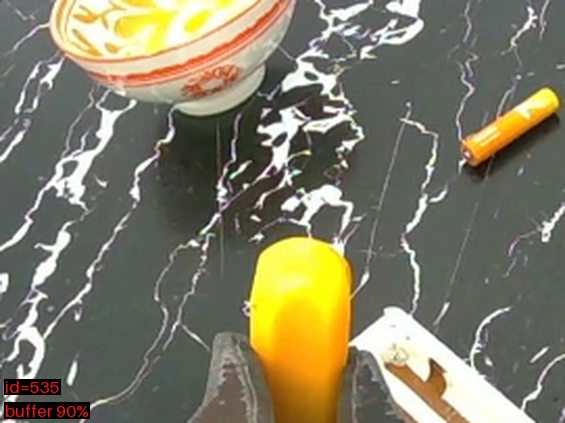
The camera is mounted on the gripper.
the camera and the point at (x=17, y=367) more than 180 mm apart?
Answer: Yep
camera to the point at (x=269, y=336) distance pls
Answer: 122 mm
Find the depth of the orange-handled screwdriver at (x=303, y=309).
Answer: 120 mm
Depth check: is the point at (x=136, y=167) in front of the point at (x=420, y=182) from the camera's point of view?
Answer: Nope
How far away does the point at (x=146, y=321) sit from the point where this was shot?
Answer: 315 mm
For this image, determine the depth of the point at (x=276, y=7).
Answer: 343 mm
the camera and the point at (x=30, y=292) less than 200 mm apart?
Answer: Nope
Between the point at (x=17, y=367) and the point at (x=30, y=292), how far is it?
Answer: 38 mm
